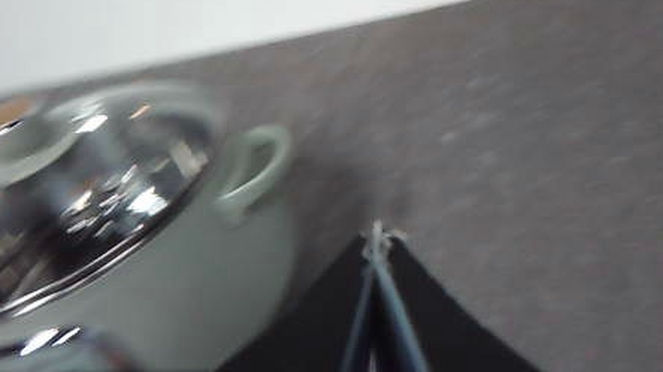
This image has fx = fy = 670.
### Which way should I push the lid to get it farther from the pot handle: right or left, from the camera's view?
Left

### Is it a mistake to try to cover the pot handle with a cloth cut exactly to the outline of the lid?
No

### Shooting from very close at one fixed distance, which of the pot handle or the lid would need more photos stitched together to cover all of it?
The lid

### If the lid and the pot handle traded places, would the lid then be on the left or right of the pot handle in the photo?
Right

